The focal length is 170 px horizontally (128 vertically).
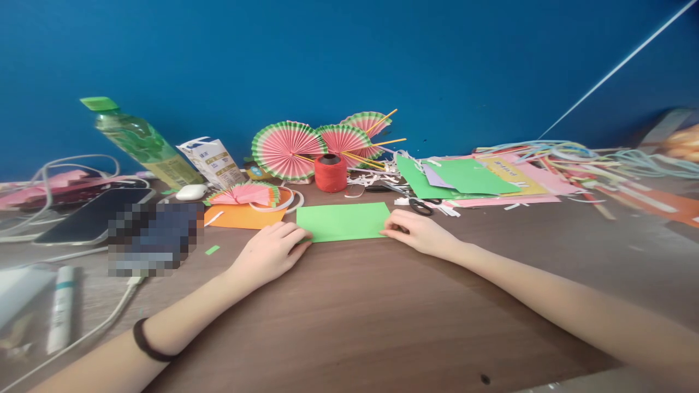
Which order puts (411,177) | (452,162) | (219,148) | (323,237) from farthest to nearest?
(452,162)
(411,177)
(219,148)
(323,237)

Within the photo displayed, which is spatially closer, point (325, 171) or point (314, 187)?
point (325, 171)

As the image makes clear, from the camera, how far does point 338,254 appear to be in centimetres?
26.6

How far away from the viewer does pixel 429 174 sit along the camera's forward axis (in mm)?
416

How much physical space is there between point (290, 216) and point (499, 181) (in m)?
0.47

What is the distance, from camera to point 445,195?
36.2 centimetres

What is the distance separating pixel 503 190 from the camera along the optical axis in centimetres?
37.3

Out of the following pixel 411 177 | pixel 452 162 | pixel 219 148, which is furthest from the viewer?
pixel 452 162

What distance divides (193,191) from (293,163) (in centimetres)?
21.7

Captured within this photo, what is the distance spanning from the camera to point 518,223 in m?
0.32

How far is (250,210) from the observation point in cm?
32.4

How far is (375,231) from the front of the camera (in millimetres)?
296

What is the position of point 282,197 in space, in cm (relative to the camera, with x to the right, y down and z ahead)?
(-11.6, -0.2, 33.4)

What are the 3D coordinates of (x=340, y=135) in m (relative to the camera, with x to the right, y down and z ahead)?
(-0.006, -0.166, 0.344)

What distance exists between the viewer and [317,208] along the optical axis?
33.6cm

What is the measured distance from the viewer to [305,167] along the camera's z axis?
0.38 meters

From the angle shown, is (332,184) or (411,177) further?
(411,177)

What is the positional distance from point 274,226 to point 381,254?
0.17 metres

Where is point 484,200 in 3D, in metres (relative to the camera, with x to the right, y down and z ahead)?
(0.289, 0.007, 0.357)

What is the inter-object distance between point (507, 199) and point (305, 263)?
42.9 cm

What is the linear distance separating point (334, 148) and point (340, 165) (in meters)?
0.07

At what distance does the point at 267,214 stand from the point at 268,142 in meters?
0.18
